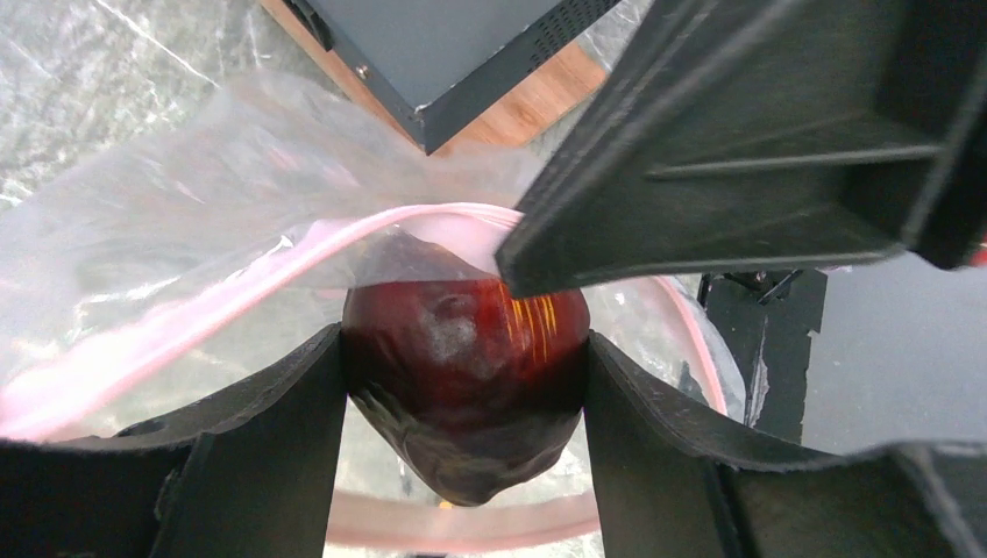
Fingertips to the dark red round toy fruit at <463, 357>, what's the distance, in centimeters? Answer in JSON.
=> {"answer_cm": 3.3}
